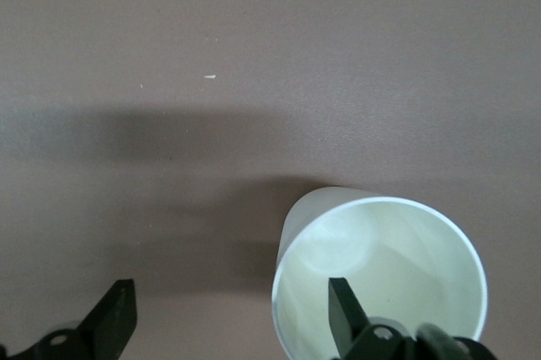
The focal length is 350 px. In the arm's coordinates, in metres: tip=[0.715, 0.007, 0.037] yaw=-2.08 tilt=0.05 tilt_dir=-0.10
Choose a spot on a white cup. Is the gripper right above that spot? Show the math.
White cup: pixel (411, 267)
Spot straight below the gripper: (236, 256)
Error right in the image ≈ 0.086 m
Error up in the image ≈ 0.007 m (as if seen from straight overhead; perspective puts the point's pixel below the landing spot)
Image right, in the arm's axes = (cos(yaw), sin(yaw)) = (cos(-2.08), sin(-2.08)) = (-0.487, -0.873)
Image up, in the arm's axes = (-sin(yaw), cos(yaw)) = (0.873, -0.487)
Move = error right × image right + error up × image up = 0.086 × (-0.487, -0.873) + 0.007 × (0.873, -0.487) = (-0.036, -0.078) m
Target = tip + move = (0.715, 0.007) + (-0.036, -0.078) = (0.679, -0.071) m
Length of the move = √((-0.036)² + (-0.078)²) = 0.086 m
Lined up (within 0.02 m)? 0.086 ≥ 0.02, so no
